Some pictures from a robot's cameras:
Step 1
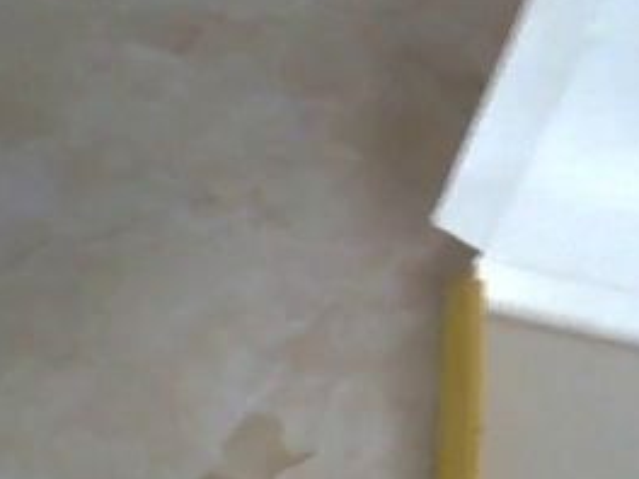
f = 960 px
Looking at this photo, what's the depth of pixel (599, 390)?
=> 0.404m
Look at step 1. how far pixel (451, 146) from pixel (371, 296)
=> 0.091m
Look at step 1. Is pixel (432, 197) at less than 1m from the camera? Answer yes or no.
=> yes
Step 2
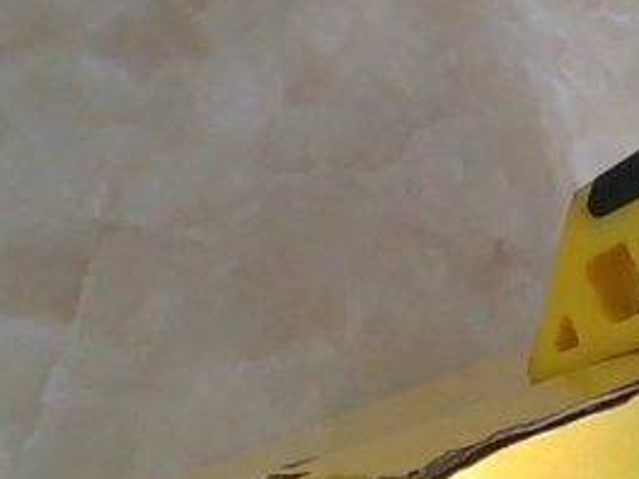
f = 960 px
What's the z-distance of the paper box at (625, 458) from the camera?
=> 0.127m
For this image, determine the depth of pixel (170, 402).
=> 0.253m
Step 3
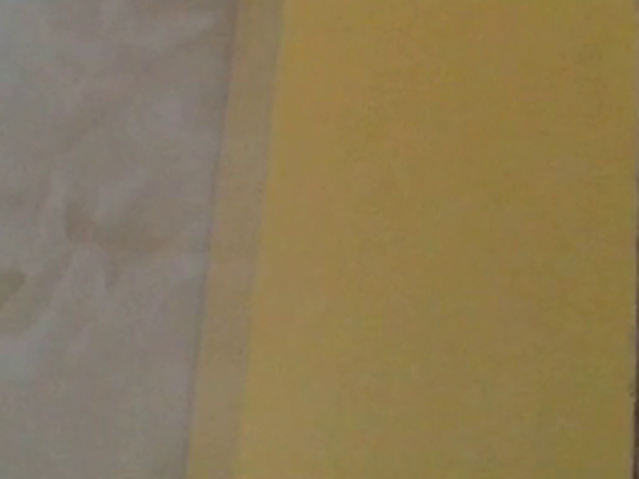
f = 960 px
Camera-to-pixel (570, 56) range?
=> 0.060m
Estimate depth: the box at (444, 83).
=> 0.061m
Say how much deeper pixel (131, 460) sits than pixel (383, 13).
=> 0.135m
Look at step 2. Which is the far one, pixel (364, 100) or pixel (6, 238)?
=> pixel (364, 100)
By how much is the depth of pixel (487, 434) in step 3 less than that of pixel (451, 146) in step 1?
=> 0.386m
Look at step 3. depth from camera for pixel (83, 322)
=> 0.199m
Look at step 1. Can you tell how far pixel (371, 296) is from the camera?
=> 0.397m
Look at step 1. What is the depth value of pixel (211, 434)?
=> 0.355m
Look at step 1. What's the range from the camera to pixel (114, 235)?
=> 0.381m
